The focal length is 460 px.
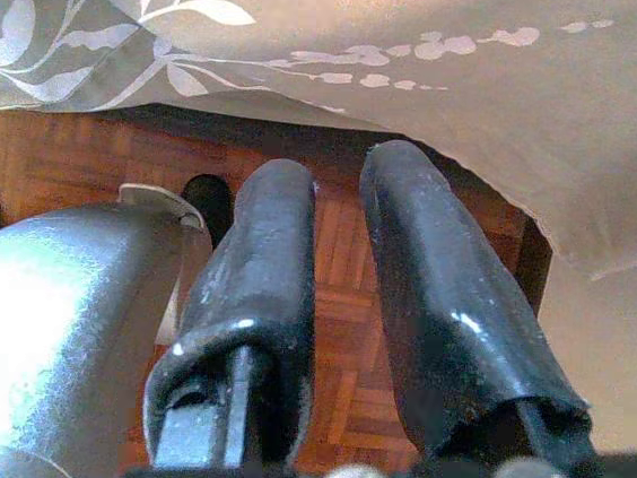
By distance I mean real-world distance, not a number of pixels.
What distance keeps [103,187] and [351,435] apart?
1.773ft

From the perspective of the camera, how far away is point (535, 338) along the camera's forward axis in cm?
6.1

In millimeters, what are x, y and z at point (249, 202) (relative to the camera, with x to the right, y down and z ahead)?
(-11, -6, 75)

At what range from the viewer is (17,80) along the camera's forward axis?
0.201 meters

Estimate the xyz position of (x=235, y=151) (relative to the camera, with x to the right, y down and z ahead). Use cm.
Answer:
(-11.5, -12.1, 63.1)

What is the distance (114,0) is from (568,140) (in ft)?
0.782

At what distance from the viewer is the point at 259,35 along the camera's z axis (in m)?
0.178

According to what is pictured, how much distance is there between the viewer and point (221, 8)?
0.174 metres

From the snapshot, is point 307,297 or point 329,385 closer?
point 307,297

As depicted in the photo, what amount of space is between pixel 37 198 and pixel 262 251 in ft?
2.196

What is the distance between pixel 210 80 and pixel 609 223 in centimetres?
25.4

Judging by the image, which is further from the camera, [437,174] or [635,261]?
[635,261]

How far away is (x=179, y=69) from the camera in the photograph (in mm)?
238

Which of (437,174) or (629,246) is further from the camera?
(629,246)

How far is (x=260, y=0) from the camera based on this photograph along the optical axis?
0.551ft

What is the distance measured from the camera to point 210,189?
1.997ft

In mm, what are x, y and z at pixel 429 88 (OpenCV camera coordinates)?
(59, -80, 237)

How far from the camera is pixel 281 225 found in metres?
0.067

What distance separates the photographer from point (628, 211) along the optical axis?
0.260 meters

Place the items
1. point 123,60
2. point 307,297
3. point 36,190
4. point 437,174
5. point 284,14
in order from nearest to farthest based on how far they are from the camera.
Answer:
point 307,297 < point 437,174 < point 284,14 < point 123,60 < point 36,190

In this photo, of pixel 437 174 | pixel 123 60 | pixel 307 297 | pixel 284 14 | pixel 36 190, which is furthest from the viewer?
pixel 36 190

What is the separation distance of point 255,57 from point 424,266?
159 mm

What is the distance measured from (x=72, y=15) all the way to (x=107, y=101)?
5.1 centimetres
